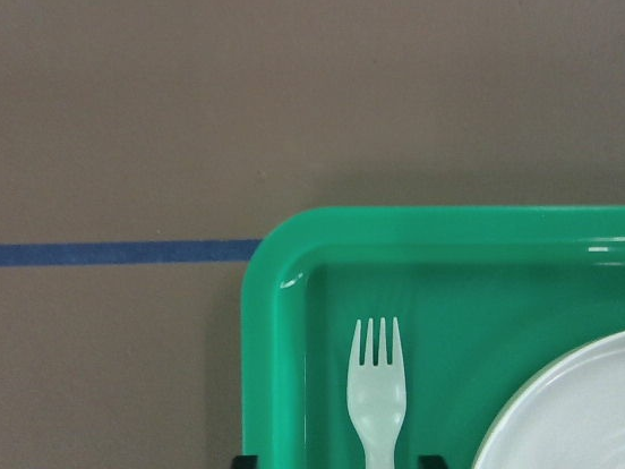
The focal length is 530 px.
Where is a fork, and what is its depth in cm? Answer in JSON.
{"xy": [375, 386], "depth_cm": 22.8}
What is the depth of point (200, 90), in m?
0.25
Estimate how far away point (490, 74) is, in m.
0.25
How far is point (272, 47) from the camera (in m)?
0.25
